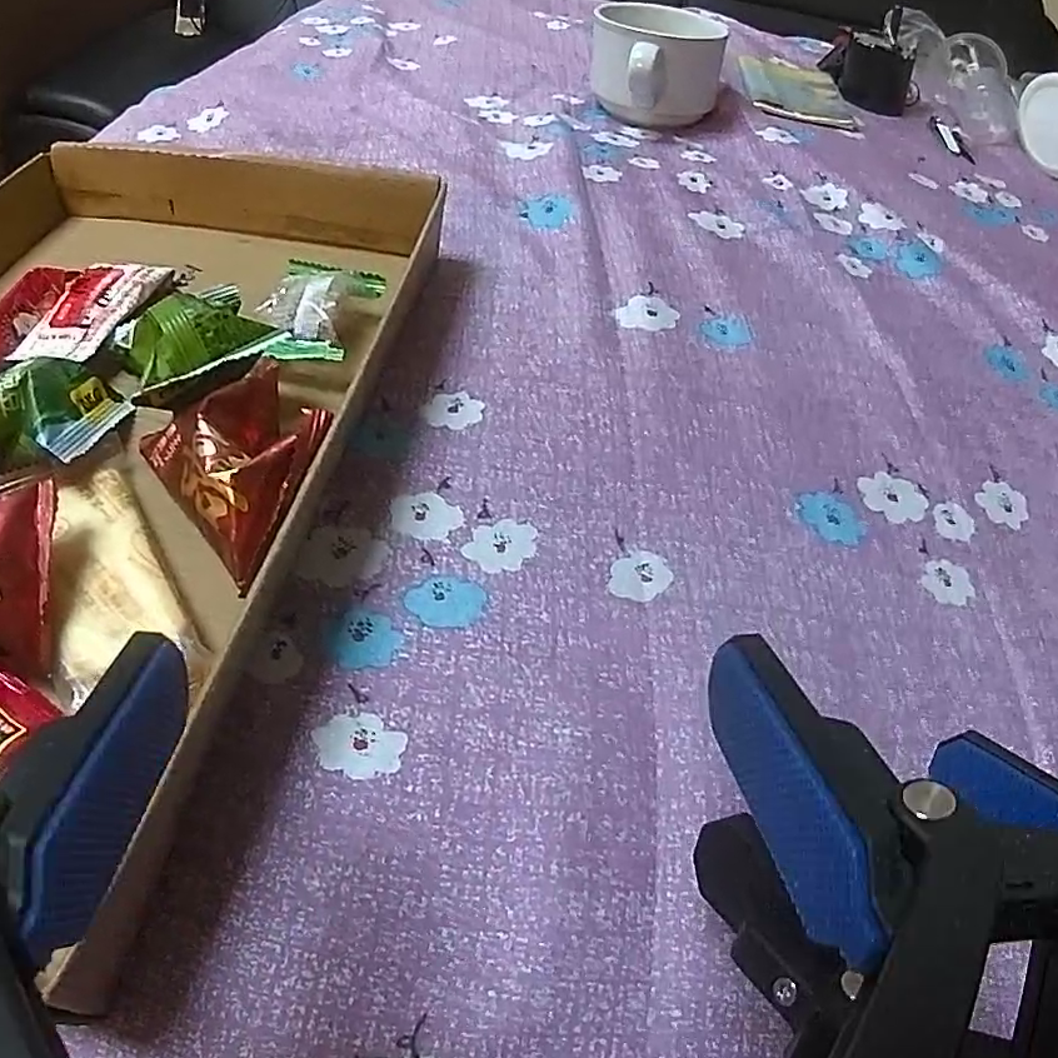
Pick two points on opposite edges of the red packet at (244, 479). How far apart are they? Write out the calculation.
True size ~ 4.5 cm
Edges: (193, 516), (330, 419)
Size in pixels = sqrt((330 - 193)**2 + (516 - 419)**2) = 168 px
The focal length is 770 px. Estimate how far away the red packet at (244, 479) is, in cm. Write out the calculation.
Distance from the camera = focal length * true size / size in pixels = 770 * 4.5 / 168 = 20.6 cm
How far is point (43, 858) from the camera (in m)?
0.063
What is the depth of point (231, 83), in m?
0.453
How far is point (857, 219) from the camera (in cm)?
34.5
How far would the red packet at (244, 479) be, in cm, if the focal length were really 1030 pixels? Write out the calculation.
Distance from the camera = focal length * true size / size in pixels = 1030 * 4.5 / 168 = 27.6 cm
